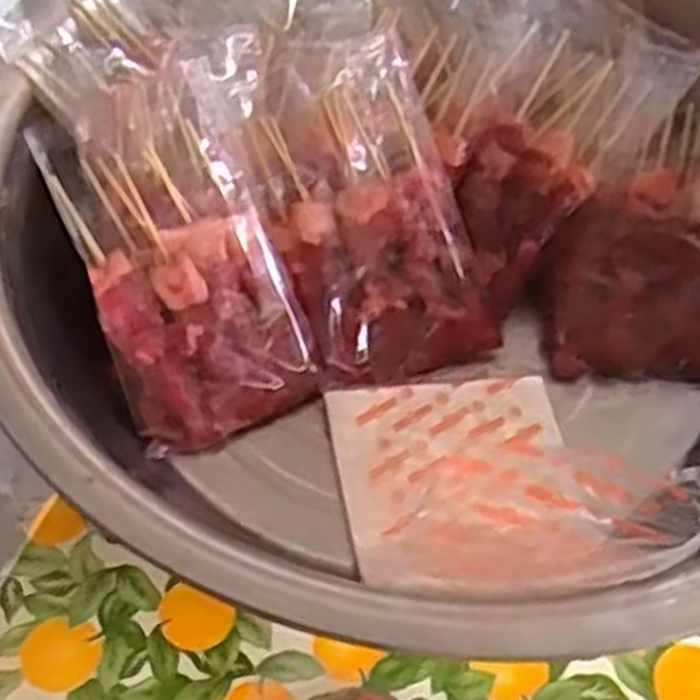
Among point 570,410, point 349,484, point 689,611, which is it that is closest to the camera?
point 689,611

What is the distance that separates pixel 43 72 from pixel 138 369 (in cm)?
20.2

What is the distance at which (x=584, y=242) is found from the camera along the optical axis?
29.24 inches

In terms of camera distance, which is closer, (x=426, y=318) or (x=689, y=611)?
(x=689, y=611)

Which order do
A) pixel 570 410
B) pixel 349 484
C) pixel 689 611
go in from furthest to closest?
pixel 570 410 > pixel 349 484 > pixel 689 611

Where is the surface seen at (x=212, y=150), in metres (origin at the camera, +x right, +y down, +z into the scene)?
(-0.090, -0.130, 0.669)

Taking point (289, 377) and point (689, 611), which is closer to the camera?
point (689, 611)

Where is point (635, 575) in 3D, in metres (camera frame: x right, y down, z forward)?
(0.138, 0.110, 0.509)

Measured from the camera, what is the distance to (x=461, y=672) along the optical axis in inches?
24.14

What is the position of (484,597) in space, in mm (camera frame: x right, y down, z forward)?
(65, 122, 504)

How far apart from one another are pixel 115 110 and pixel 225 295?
0.155m

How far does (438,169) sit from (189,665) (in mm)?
379

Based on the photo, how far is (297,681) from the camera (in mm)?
600

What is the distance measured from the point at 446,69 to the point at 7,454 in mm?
914

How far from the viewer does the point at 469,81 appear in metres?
0.761

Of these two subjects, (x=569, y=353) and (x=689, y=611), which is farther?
(x=569, y=353)

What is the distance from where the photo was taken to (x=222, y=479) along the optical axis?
676 mm

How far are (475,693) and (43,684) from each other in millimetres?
257

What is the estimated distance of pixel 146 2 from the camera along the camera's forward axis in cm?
72.2

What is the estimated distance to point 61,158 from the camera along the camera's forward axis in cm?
65.7

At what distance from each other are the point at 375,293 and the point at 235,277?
0.317 feet

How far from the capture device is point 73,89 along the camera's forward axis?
2.228 feet

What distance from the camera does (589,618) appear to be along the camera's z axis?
0.487 meters
